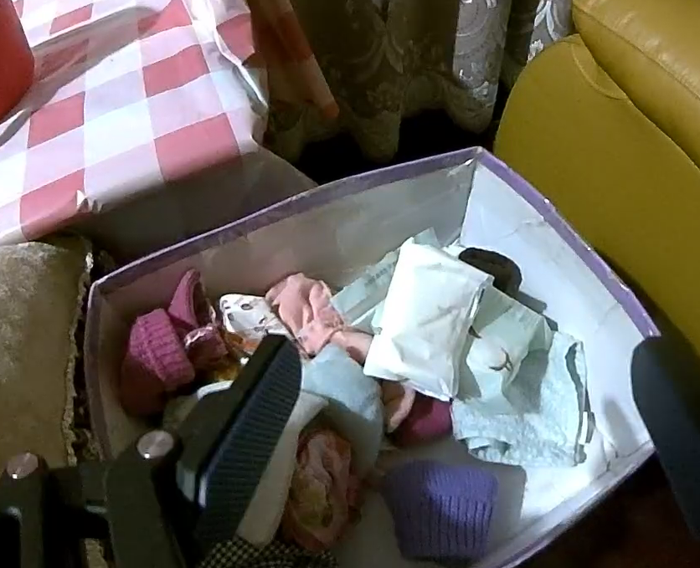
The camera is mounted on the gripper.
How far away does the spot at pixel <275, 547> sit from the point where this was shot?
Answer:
27.8 centimetres
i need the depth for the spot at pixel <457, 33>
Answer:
91.2 centimetres
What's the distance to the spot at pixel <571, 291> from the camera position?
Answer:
34.0 centimetres
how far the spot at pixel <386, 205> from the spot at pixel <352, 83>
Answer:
62.1 centimetres
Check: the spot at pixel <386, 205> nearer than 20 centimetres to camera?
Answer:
no
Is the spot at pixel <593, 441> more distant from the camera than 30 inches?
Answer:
no
